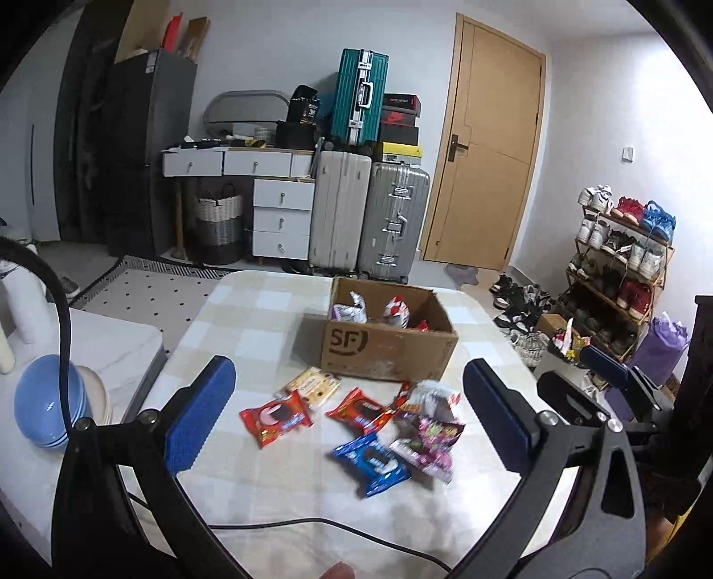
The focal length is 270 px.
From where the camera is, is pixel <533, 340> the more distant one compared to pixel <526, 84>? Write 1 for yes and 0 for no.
0
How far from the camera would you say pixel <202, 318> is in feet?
The camera is 1.7 ft from pixel <202, 318>.
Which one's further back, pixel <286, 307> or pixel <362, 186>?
It would be pixel <362, 186>.
